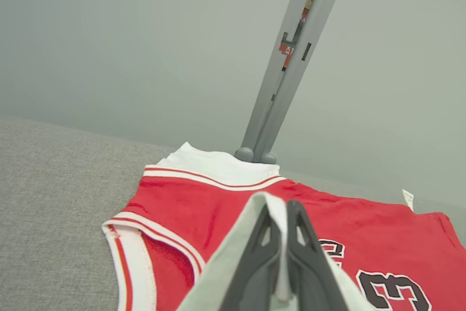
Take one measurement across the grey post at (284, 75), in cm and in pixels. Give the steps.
True size ≈ 7.8 cm
Endpoints: (266, 69), (300, 82)
Size in the image = √((300 - 266)² + (82 - 69)²) = 36 px
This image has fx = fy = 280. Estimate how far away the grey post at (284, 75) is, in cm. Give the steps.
Depth = focal length × true size / size in the image = 280 × 7.8 / 36 = 60.7 cm
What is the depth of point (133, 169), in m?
0.284
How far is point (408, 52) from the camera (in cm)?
61.5
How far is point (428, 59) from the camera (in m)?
0.637
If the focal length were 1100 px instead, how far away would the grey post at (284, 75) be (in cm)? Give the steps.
Depth = focal length × true size / size in the image = 1100 × 7.8 / 36 = 238.3 cm
